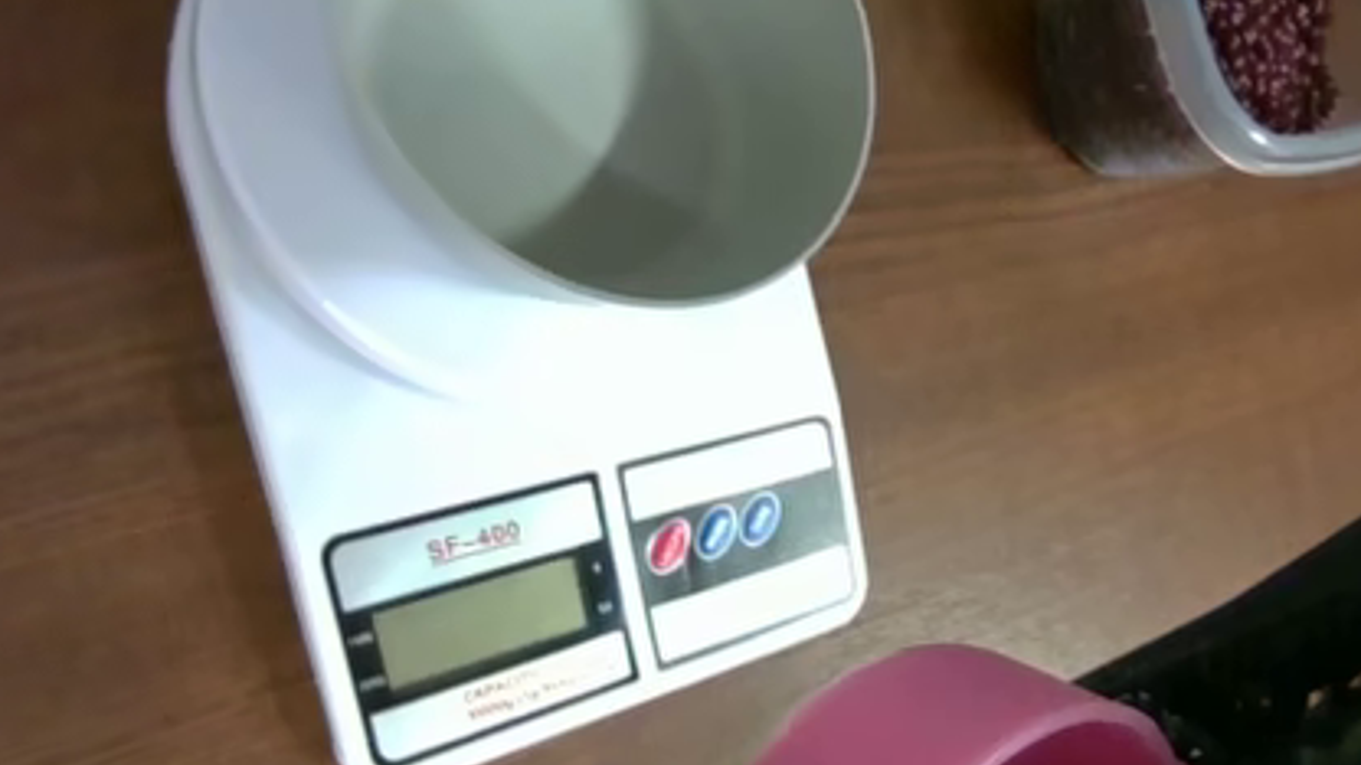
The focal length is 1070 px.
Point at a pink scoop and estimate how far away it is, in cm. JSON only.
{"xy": [953, 753], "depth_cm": 8.7}
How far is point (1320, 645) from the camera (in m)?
0.12
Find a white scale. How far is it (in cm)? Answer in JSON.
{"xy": [561, 475], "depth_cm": 26.6}
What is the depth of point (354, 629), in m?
0.24
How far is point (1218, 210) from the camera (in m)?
0.46
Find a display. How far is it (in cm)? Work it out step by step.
Pixel: (449, 629)
Edge pixels: (380, 653), (580, 591)
Apparent size = sqrt((580 - 380)^2 + (653 - 591)^2) = 209 px
Physical size: about 4.9 cm
Depth = focal length * physical size / apparent size = 1070 * 4.9 / 209 = 25.1 cm
